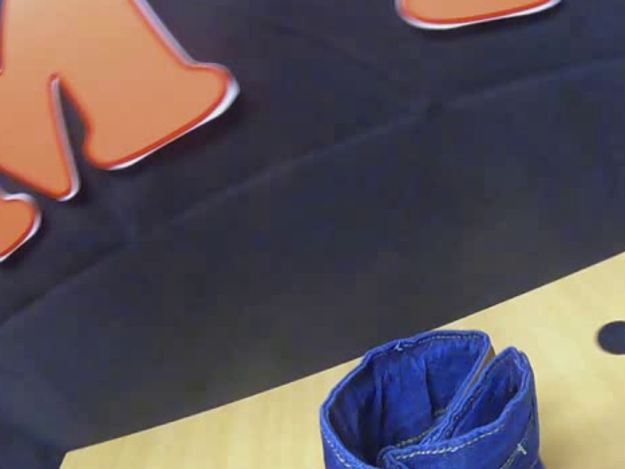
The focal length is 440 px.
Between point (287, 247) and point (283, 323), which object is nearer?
point (287, 247)

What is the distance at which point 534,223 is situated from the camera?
0.465 metres

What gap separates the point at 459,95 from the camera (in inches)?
14.92

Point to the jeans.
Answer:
[436,426]

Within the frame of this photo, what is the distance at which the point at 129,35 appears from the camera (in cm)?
33.4

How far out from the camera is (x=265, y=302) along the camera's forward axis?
505mm

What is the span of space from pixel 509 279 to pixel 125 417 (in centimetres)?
65.5

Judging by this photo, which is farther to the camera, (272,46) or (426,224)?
(426,224)

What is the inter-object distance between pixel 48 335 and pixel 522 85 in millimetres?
681

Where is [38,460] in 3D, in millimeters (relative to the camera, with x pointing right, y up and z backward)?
(-653, -525, -703)

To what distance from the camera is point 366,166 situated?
41.8 centimetres

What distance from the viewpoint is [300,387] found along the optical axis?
57.1cm

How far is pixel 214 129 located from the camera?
0.392 m

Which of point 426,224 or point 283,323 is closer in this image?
point 426,224

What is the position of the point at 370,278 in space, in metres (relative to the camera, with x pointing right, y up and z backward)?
(0.067, -0.057, -0.493)

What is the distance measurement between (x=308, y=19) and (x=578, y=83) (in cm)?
27.6

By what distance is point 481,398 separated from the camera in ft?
0.500

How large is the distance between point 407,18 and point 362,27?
0.137ft
